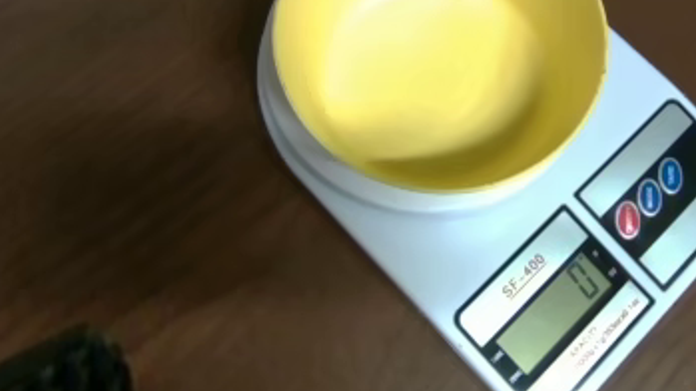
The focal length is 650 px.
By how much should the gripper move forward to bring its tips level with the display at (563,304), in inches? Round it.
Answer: Roughly 5 in
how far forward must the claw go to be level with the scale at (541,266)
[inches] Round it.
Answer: Roughly 6 in
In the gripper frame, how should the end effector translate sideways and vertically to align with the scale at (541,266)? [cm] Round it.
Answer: 4 cm to the right / 9 cm down
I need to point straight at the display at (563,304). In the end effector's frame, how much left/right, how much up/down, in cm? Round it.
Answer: 5 cm to the right / 11 cm down
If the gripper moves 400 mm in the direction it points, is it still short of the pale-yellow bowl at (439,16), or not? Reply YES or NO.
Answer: NO
